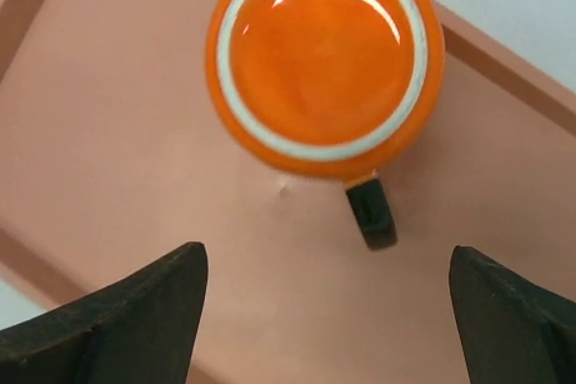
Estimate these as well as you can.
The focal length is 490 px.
**Question:** In pixel coordinates where y counts downward from the top row, which of the mug or the black handle has the larger y value?
**Answer:** the black handle

**Question:** Taking image rows numbered from the bottom, is the row of the mug minus the row of the black handle negative or positive?
**Answer:** positive

